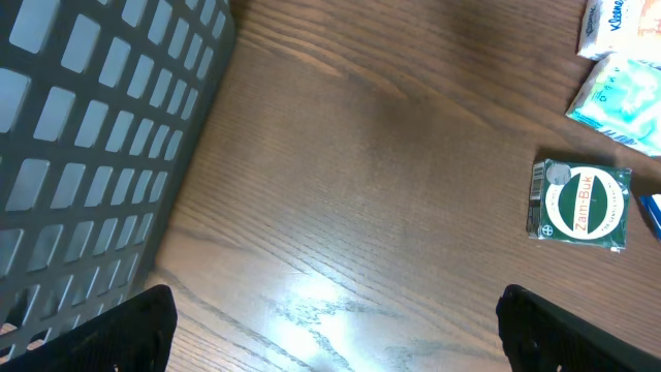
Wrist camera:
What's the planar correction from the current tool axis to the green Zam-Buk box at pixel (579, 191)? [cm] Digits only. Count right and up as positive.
19.1, -4.4
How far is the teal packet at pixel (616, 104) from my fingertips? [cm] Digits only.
28.4
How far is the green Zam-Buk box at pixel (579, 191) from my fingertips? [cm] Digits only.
25.2
